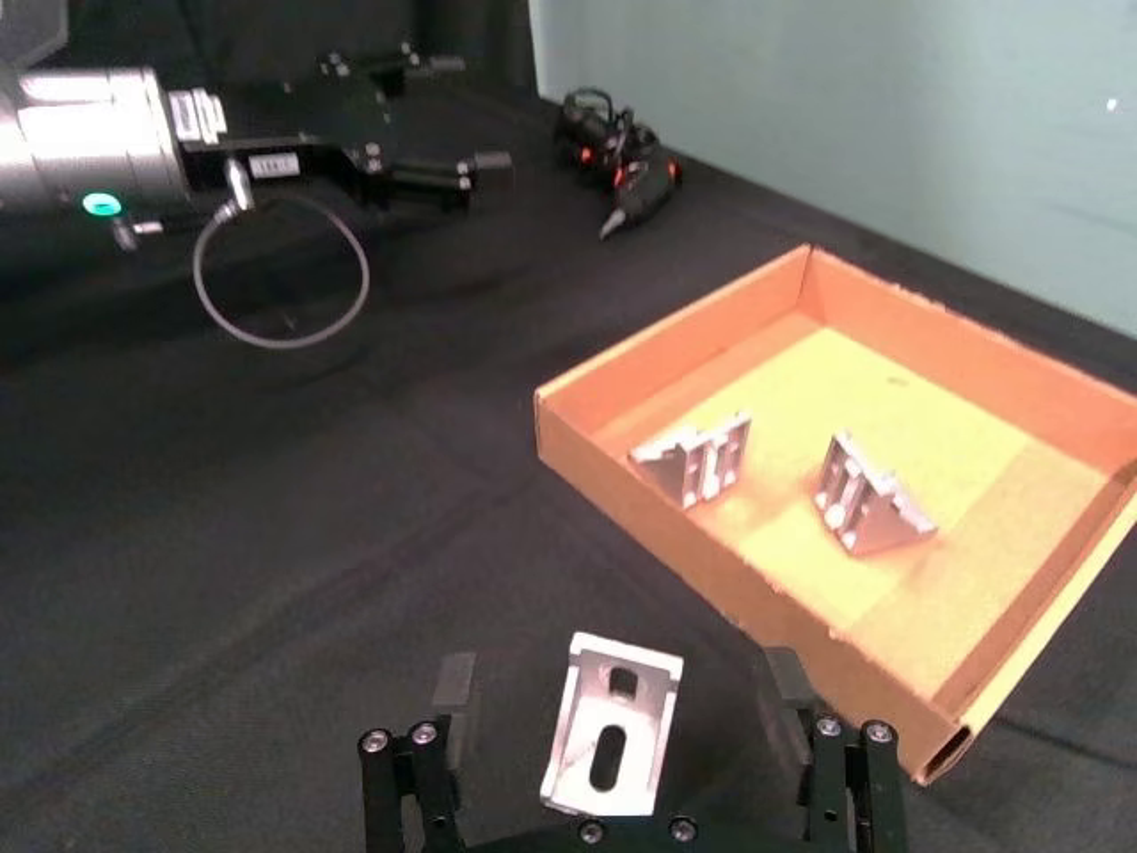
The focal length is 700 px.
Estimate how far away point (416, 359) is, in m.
0.383
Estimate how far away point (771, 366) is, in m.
0.387
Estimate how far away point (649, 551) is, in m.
0.291
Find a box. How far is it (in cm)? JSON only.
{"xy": [1013, 445], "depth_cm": 34.5}
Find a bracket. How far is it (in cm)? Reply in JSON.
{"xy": [871, 514], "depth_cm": 27.1}
